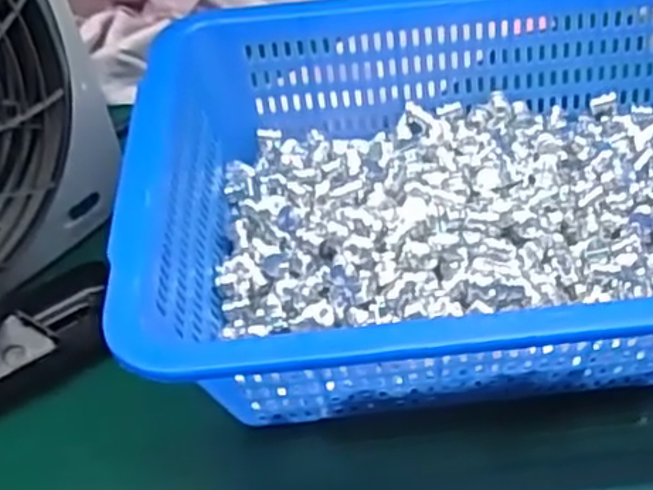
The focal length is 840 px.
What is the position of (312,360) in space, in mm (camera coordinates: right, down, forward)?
(-5, 47, 341)

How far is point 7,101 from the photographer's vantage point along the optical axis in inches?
18.34

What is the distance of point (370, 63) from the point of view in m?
0.55

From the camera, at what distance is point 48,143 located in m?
0.51

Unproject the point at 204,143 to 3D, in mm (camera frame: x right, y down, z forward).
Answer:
(-68, -57, 514)

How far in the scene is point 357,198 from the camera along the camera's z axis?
0.46m

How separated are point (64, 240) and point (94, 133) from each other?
0.07 metres

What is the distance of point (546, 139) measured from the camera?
0.51 m

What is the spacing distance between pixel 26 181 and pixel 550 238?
0.30m

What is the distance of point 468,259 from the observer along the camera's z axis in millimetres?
425

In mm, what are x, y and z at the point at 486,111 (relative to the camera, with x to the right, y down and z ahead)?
(102, -84, 538)

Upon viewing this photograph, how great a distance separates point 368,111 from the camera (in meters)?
0.56

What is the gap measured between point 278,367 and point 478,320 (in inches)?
3.28

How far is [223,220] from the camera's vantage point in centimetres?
50.5

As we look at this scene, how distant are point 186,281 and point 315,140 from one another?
144mm

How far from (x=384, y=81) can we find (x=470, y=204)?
136mm

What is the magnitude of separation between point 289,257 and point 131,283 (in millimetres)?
106

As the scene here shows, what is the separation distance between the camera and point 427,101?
1.808 ft
